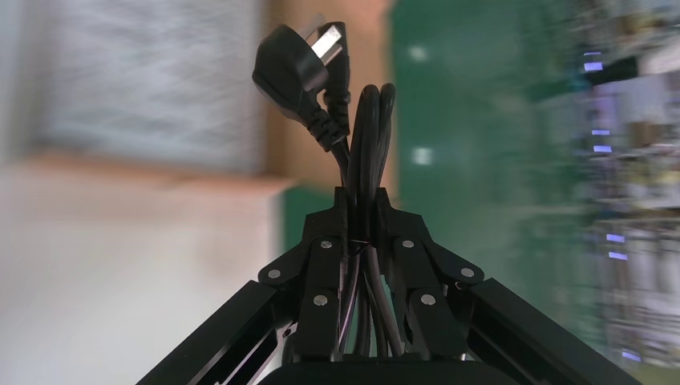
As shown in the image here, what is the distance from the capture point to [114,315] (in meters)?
0.223

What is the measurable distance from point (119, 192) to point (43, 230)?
1.81 inches

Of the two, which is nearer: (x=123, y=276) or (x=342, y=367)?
(x=342, y=367)

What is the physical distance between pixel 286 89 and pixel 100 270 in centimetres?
17.8

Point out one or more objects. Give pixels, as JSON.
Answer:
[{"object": "bundled cable", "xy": [364, 120]}]

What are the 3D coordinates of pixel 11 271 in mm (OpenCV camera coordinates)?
(-181, 41, 190)

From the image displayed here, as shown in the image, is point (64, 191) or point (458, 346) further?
point (64, 191)

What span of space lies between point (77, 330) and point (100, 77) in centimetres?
16.3

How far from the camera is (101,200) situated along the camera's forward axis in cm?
22.5

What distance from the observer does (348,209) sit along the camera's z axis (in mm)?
142

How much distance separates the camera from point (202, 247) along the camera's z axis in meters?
0.272

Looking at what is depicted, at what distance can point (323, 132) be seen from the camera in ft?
0.493

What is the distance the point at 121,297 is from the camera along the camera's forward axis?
0.745 ft

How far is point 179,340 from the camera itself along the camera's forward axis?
25.0 centimetres

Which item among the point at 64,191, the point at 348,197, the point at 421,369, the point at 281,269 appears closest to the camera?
the point at 421,369

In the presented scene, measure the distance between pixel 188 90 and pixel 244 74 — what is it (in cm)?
5.9

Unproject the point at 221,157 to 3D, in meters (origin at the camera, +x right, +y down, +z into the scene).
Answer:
(-0.101, -0.032, 0.292)

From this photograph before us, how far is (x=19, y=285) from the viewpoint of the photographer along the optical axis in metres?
0.192
